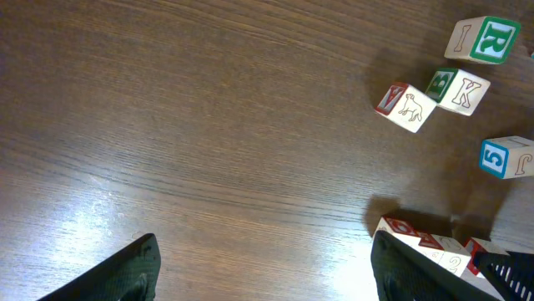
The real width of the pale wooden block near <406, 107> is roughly 3.9 cm.
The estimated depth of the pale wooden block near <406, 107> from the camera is 22.0 cm.
